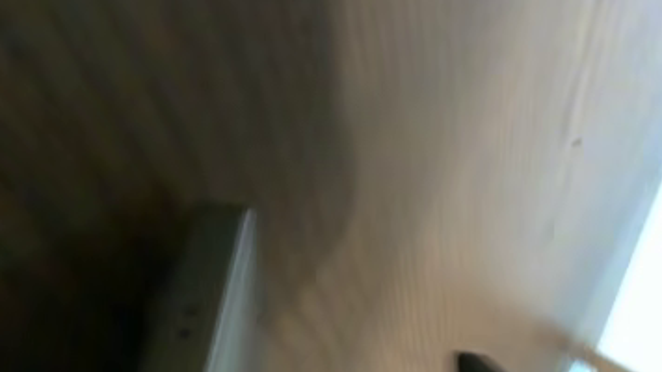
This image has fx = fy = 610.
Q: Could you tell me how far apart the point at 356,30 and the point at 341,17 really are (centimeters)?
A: 0.6cm.
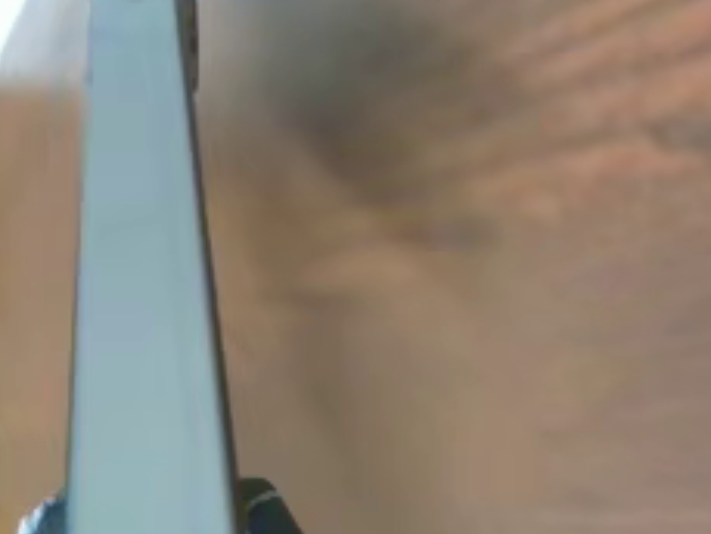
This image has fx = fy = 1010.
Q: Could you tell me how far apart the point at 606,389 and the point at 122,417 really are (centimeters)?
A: 21.1cm.
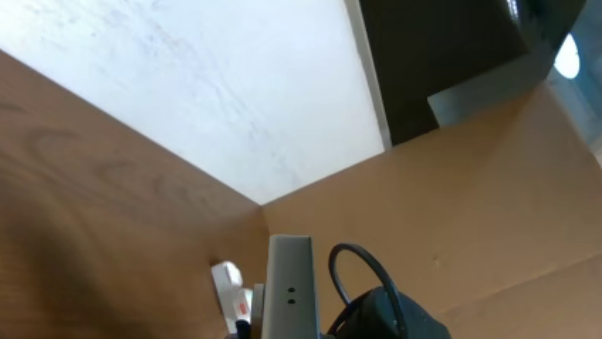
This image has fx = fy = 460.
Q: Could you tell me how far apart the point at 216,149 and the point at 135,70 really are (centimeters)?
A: 29.4cm.
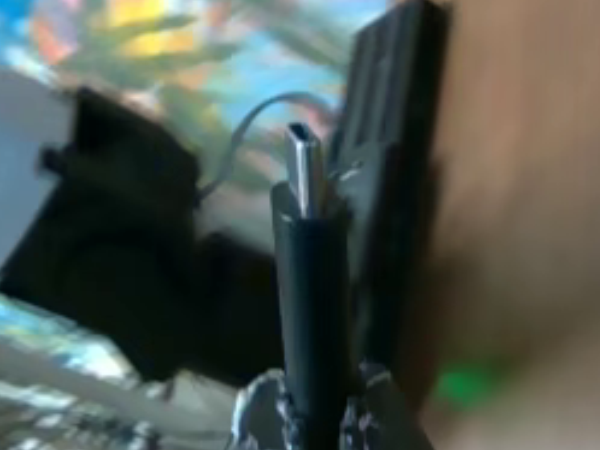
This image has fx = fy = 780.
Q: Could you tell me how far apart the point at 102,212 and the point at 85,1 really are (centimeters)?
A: 96.7cm.
